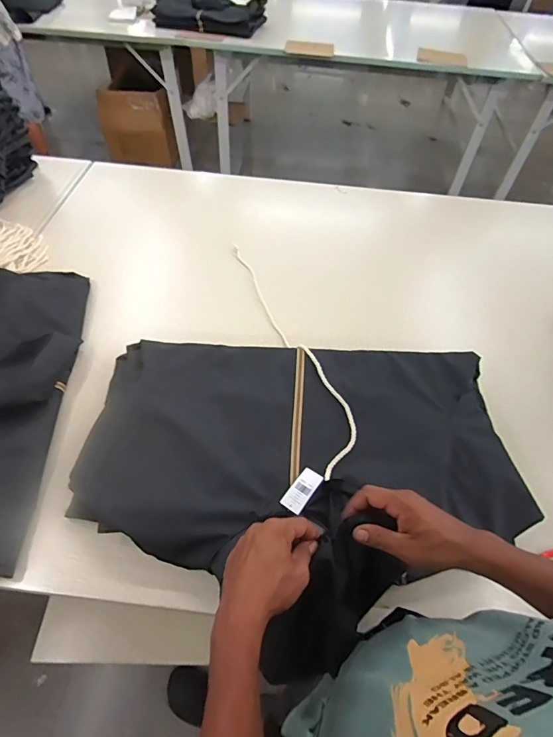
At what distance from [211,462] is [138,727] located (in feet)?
3.09

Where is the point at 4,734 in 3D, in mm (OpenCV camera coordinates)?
(-691, 933, 1024)

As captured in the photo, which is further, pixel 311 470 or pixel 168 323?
pixel 168 323

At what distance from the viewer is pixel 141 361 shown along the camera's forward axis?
0.72 meters

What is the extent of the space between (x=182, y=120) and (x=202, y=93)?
0.22m

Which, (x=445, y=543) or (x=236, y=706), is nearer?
(x=236, y=706)

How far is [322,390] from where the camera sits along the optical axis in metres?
0.72

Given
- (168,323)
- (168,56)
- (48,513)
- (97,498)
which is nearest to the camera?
(97,498)

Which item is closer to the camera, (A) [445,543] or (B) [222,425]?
(A) [445,543]

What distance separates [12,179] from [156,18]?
158.3cm

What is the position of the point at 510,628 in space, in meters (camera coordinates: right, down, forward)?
(0.177, 0.197, 0.305)

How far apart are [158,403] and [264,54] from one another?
2.26 metres

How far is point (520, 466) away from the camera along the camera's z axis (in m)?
0.73

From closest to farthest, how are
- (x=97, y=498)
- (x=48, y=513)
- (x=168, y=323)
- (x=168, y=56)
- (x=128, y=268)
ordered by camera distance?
1. (x=97, y=498)
2. (x=48, y=513)
3. (x=168, y=323)
4. (x=128, y=268)
5. (x=168, y=56)

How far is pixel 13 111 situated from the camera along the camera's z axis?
1119 millimetres

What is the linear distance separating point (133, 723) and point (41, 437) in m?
0.90

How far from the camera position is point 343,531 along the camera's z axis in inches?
17.54

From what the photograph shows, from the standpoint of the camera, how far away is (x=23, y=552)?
0.60m

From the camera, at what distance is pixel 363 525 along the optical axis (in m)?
0.44

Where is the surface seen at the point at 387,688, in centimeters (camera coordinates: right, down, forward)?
(8.3, 23.8, 29.9)

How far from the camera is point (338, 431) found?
0.68 meters

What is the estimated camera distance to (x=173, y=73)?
7.243ft

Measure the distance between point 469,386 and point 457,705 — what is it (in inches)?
22.76
